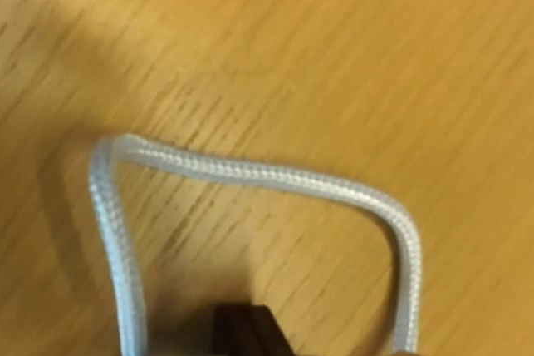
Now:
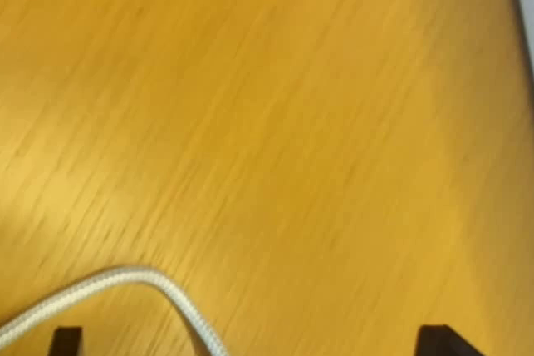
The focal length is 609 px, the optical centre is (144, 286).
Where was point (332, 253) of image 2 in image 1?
[510, 74]
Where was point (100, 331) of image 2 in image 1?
[149, 129]
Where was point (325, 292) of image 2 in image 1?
[487, 132]
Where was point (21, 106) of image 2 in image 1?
out of view
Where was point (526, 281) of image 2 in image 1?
out of view
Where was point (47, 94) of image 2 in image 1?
out of view
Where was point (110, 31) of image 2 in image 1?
out of view
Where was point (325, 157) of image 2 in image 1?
out of view
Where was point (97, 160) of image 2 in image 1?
out of view
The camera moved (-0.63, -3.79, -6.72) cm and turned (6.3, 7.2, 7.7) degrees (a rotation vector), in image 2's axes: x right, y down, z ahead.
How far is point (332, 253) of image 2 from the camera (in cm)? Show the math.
Match in image 1: (510, 74)
Lens distortion: small
Without the rotation = (510, 74) rotated by (-6.3, -7.2, -7.7) degrees = (379, 119)
Shift in y = 119 − 253 = -134 px
Pixels from centre = 119 − 286 = -167 px
Depth = (focal length × move down − pixels from centre × move ahead) / shift = (609 × (-3.79) − (-167) × (-6.72)) / (-134) = (-2308.11 − 1122.24) / (-134) = -3430.35 / (-134) = 25.6 cm
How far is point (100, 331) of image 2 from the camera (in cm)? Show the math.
Match in image 1: (149, 129)
Lens distortion: small
Without the rotation = (149, 129) rotated by (-6.3, -7.2, -7.7) degrees = (57, 203)
Shift in y = 203 − 331 = -128 px
Pixels from centre = 203 − 286 = -83 px
Depth = (focal length × move down − pixels from centre × move ahead) / shift = (609 × (-3.79) − (-83) × (-6.72)) / (-128) = (-2308.11 − 557.76) / (-128) = -2865.87 / (-128) = 22.4 cm
